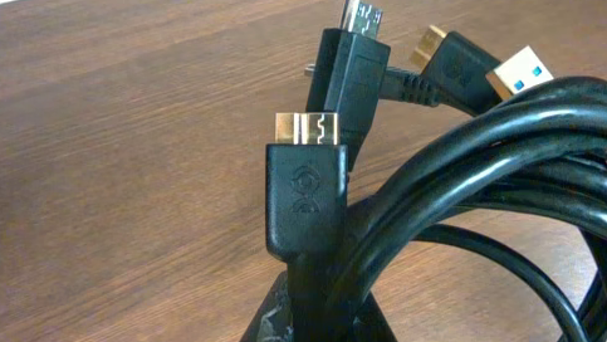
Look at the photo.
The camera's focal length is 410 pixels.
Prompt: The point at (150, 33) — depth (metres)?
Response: 0.504 m.

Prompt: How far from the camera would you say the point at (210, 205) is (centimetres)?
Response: 41.4 cm.

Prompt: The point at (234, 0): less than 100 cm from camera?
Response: Yes.

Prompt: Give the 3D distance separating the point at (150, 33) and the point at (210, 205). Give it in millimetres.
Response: 242 mm.

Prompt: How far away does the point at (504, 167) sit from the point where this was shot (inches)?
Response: 2.9 in.

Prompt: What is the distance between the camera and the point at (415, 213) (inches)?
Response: 3.0 in.

